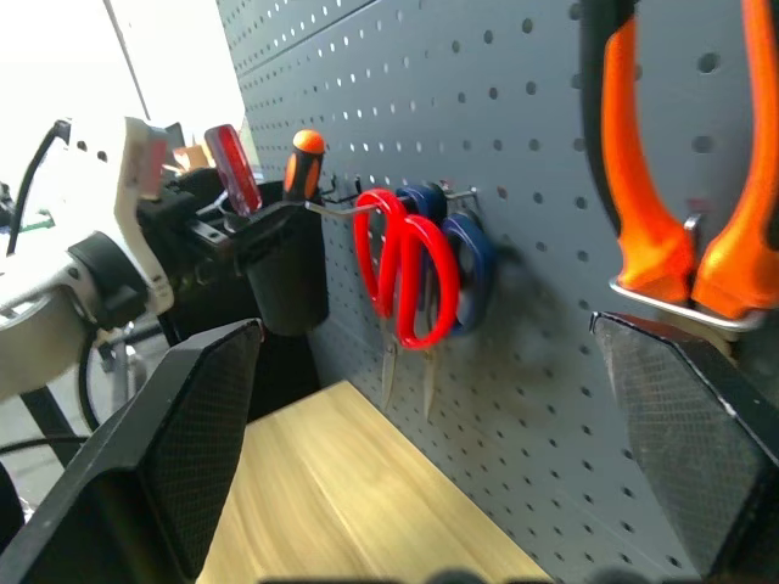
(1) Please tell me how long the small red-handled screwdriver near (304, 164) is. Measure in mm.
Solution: 50 millimeters.
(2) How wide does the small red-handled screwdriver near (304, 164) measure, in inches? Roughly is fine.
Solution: 1 inch.
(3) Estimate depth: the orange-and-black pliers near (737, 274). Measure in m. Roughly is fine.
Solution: 0.13 meters.
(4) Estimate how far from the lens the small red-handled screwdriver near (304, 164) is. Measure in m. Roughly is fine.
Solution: 0.34 meters.
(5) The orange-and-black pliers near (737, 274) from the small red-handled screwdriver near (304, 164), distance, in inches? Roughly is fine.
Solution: 11 inches.
